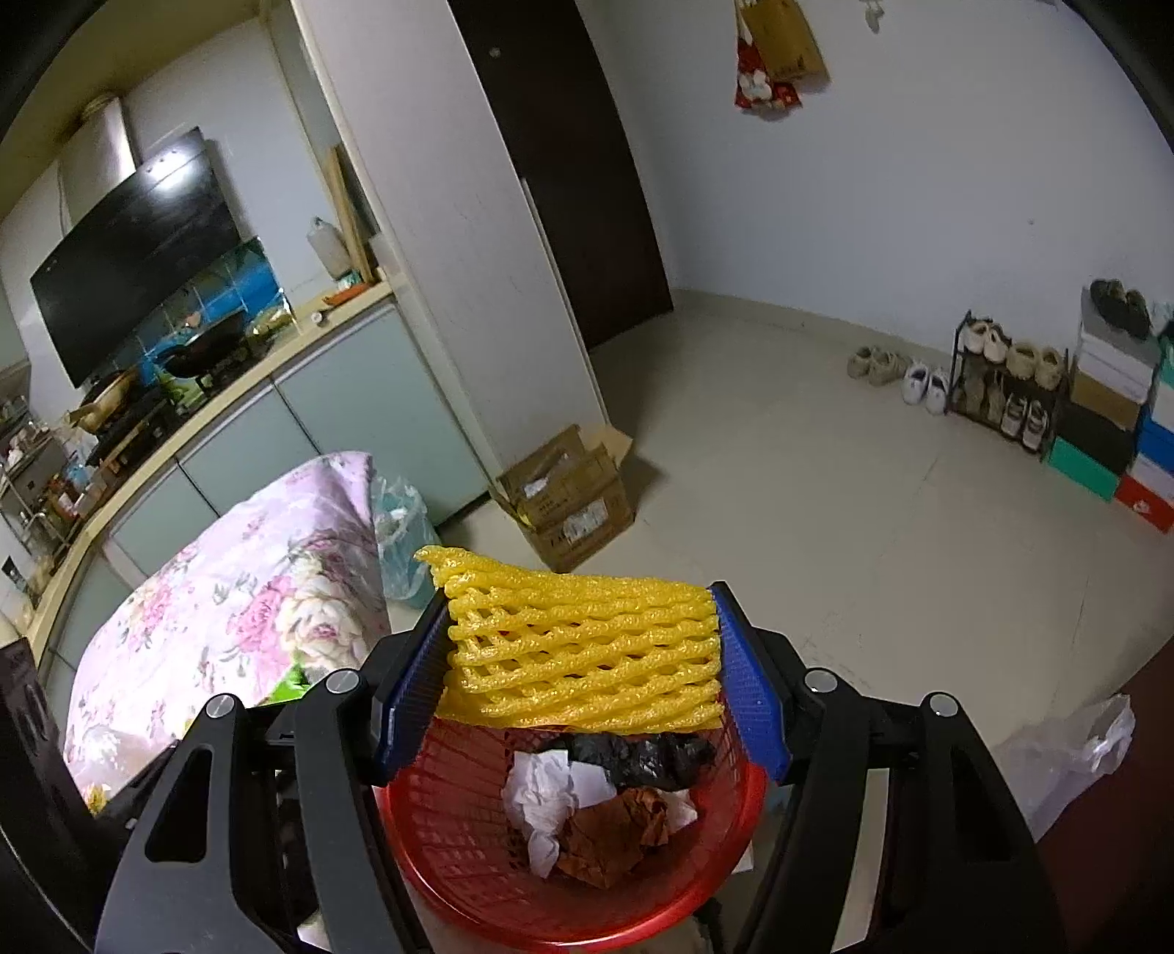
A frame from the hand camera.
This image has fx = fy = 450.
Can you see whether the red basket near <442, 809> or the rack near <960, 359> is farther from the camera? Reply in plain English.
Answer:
Out of the red basket near <442, 809> and the rack near <960, 359>, the one further from the camera is the rack.
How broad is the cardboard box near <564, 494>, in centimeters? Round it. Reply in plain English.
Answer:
The span of the cardboard box near <564, 494> from edge to edge is 31 cm.
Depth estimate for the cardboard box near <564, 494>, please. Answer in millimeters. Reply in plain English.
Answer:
The cardboard box near <564, 494> has a depth from the camera of 1036 mm.
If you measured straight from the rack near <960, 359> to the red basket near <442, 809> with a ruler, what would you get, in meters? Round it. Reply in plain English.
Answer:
In the real scene, the rack near <960, 359> and the red basket near <442, 809> are separated by 1.61 m, point to point.
